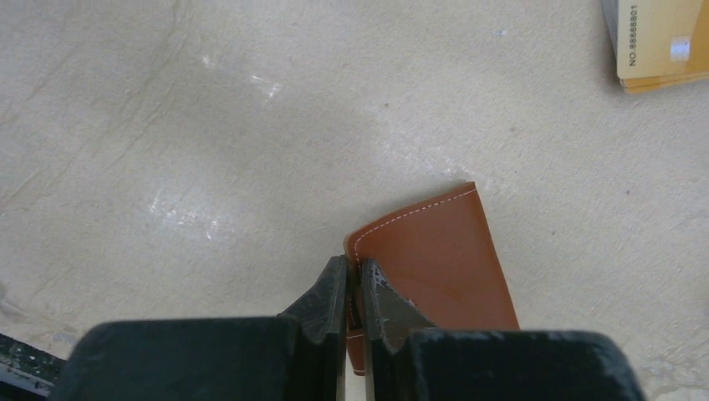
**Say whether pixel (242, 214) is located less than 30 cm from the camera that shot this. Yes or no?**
yes

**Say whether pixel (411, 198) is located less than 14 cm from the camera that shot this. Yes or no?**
no

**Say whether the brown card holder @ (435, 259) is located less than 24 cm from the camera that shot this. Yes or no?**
yes

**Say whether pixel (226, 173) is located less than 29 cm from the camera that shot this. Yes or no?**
yes

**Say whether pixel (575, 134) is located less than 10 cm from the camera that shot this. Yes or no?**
no

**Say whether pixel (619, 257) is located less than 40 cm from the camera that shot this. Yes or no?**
yes

